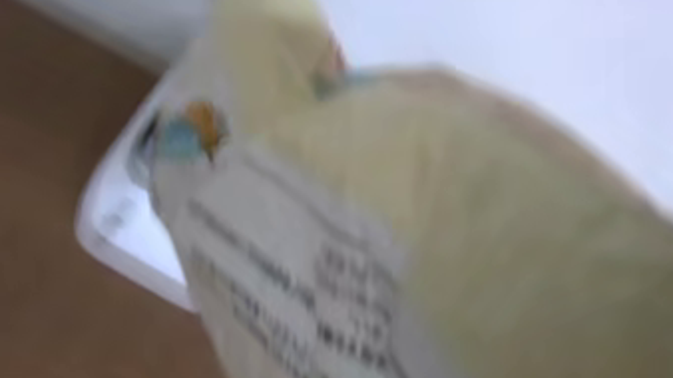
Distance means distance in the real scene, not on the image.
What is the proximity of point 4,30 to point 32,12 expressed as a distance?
0.023 metres

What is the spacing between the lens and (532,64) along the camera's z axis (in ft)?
1.147

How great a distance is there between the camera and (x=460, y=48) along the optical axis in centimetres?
36.0

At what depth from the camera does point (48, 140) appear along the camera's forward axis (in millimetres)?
410

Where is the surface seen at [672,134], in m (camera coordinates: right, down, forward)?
(0.188, -0.031, 0.347)

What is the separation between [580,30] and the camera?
0.322 m

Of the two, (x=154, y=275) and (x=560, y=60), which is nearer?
(x=560, y=60)

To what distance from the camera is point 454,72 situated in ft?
1.228

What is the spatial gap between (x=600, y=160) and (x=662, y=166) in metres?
0.035

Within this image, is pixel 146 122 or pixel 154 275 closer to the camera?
pixel 146 122

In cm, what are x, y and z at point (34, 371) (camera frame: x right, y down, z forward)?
(-15.5, 9.4, 34.3)

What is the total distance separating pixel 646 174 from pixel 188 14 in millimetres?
303

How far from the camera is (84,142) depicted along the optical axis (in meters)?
0.416

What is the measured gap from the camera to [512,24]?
1.104ft

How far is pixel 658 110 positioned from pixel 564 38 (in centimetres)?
6.7

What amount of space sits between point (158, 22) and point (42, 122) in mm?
98

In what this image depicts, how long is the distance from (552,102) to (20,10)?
0.351 meters

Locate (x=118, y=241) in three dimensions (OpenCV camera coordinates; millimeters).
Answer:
(-125, 31, 384)

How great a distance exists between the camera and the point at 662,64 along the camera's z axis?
1.044ft

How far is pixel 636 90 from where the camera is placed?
0.335 m
